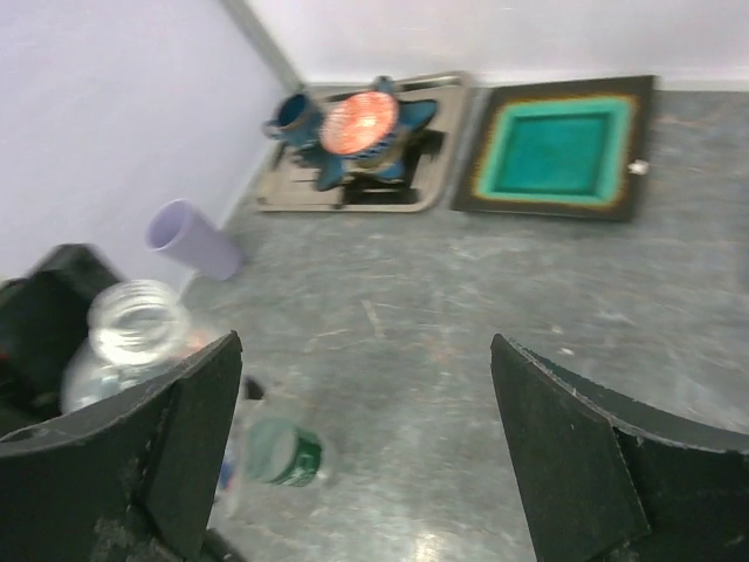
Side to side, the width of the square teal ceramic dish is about 0.200m.
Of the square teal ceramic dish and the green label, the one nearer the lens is the green label.
